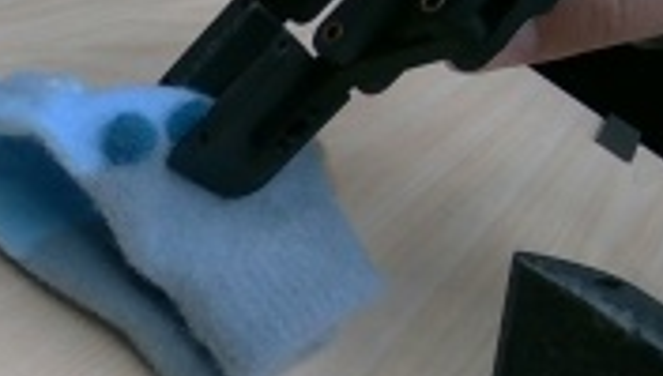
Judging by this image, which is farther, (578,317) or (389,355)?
(389,355)

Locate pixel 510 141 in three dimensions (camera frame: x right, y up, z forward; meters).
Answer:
(0.081, 0.021, 0.417)

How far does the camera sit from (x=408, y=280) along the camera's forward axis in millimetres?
288

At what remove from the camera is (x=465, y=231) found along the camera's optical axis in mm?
331

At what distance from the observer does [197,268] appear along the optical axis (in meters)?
0.181

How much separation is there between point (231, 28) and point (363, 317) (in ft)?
0.345

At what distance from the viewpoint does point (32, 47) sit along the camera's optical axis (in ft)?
0.911

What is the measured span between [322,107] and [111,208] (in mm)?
52

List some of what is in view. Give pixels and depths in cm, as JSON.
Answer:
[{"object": "blue glove", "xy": [141, 242], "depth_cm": 17.8}]

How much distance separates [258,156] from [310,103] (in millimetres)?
17

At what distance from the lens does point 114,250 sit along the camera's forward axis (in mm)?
199

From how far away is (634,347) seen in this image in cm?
8.6

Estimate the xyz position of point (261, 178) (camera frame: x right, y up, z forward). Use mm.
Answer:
(-17, 2, 193)

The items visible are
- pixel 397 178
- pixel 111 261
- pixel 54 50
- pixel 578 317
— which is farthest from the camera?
pixel 397 178

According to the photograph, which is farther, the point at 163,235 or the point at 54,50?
the point at 54,50

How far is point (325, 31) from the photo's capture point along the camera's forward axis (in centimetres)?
17.6

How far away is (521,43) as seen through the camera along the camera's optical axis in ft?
0.608

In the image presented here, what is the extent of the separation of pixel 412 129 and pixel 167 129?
0.201m
